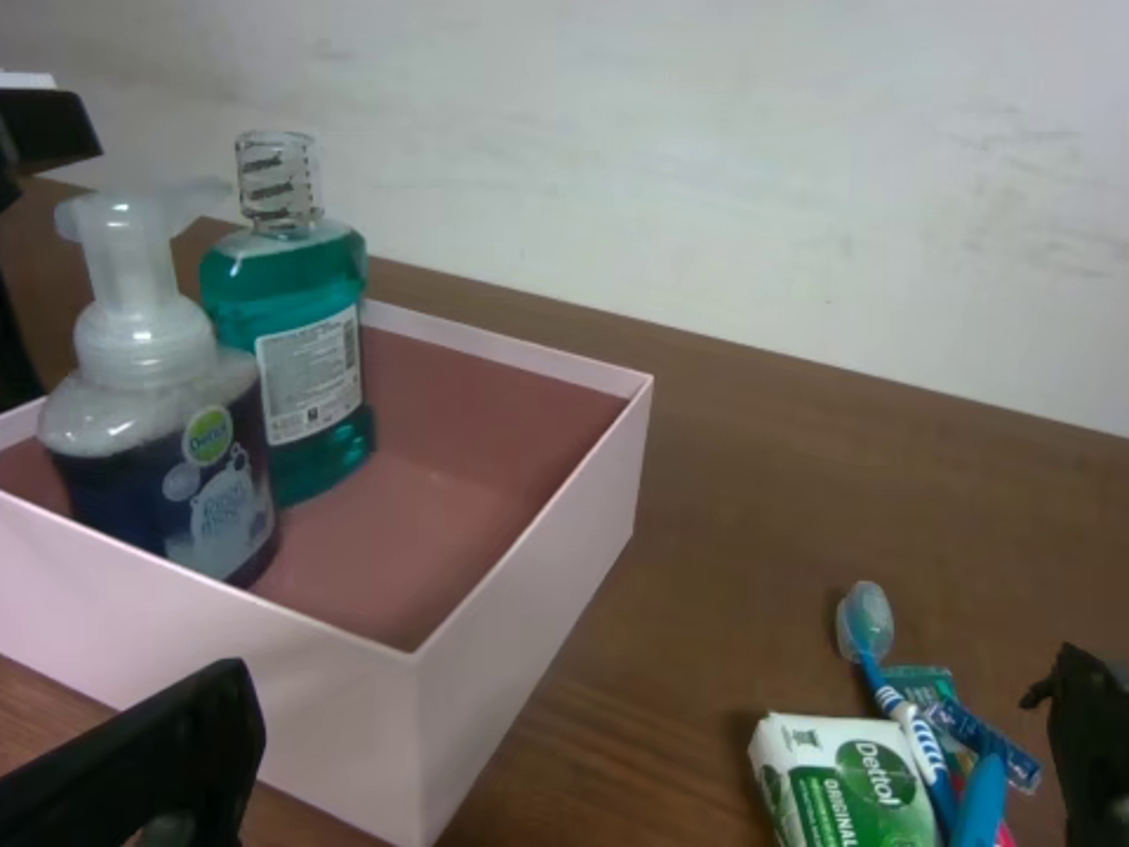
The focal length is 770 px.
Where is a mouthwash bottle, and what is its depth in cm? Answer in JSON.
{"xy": [285, 269], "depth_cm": 32.4}
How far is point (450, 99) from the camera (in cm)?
62.4
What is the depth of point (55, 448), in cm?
25.1
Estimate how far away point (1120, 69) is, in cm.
46.6
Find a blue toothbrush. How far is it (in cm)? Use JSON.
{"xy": [864, 619], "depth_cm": 32.8}
